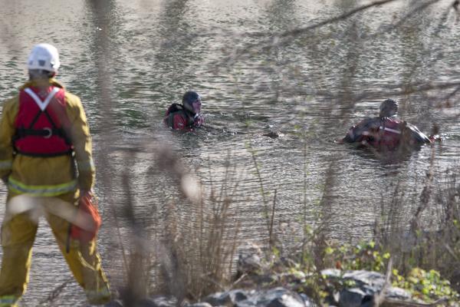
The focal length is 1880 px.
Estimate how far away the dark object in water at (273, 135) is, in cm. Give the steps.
Opposite edges: (262, 134), (283, 135)
Physical span ≈ 32.8 cm
Apparent span = √((283 − 262)² + (135 − 134)²) = 21 px
Distance = focal length × physical span / apparent span = 1880 × 32.8 / 21 = 2936.4 cm
